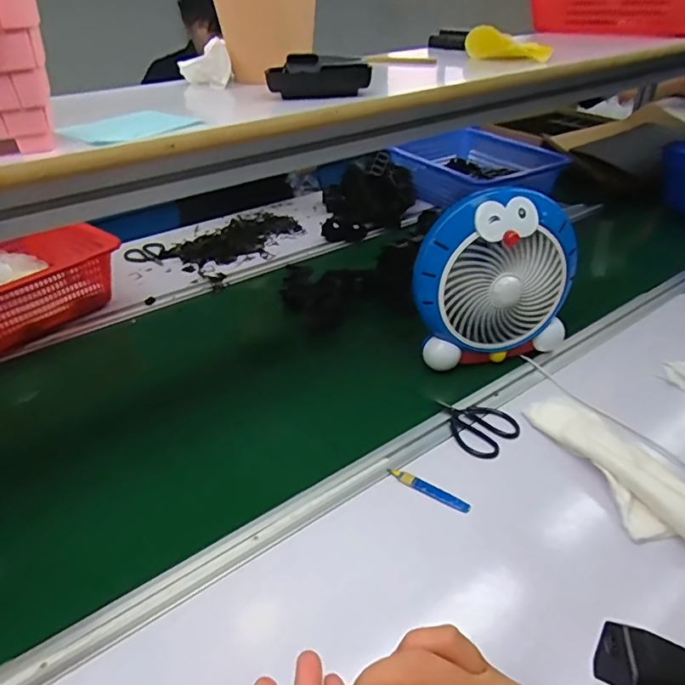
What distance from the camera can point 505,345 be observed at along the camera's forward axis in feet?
2.477

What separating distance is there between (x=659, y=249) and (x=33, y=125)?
1285 millimetres

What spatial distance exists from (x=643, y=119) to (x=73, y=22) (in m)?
1.807

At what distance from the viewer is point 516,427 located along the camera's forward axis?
65.4cm

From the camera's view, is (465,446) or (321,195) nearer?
(465,446)

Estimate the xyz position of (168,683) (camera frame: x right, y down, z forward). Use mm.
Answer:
(-248, 488, 740)

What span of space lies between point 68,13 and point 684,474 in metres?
2.038

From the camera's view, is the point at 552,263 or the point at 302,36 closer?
the point at 302,36

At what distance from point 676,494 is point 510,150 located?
3.347ft

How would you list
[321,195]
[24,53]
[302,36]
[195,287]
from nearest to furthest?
[24,53] → [302,36] → [195,287] → [321,195]

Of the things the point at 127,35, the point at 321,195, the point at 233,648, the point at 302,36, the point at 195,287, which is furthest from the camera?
the point at 127,35

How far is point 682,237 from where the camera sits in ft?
3.894

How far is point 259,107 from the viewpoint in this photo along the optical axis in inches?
24.56

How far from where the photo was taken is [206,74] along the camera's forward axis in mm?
639

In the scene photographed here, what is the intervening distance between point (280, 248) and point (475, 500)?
0.714 m

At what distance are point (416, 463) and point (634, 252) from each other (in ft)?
3.198

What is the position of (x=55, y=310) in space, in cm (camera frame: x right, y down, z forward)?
(-48.8, -5.4, 88.2)

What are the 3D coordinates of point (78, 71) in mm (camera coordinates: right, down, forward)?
(-909, -932, 1783)

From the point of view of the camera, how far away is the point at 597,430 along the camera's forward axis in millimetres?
613

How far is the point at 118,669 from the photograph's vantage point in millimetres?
710

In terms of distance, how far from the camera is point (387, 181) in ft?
3.850

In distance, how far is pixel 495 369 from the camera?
0.762 m

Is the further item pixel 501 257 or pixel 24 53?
pixel 501 257
